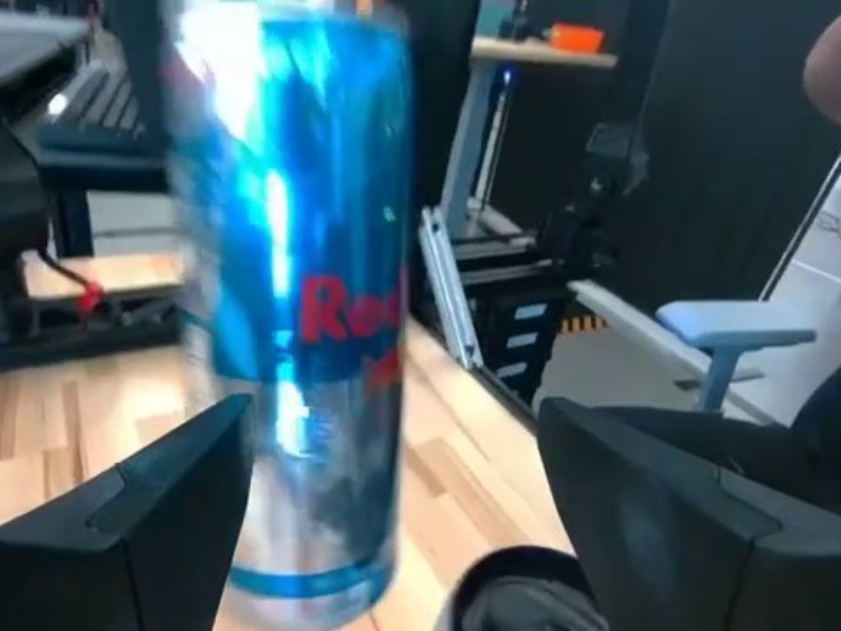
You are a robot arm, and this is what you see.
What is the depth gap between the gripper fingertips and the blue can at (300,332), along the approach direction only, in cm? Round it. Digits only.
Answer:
1
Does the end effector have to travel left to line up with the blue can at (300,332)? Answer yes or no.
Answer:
yes
